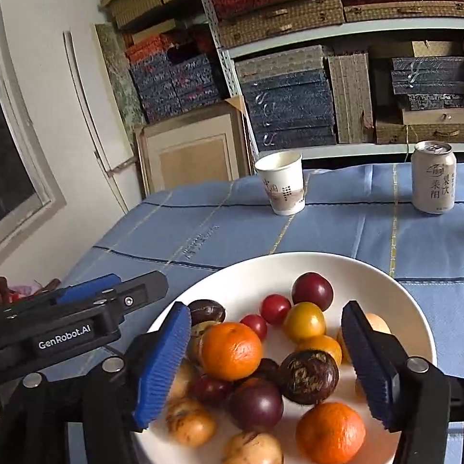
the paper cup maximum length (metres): 0.103
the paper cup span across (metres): 0.061
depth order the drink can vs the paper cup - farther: paper cup
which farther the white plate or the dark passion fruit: white plate
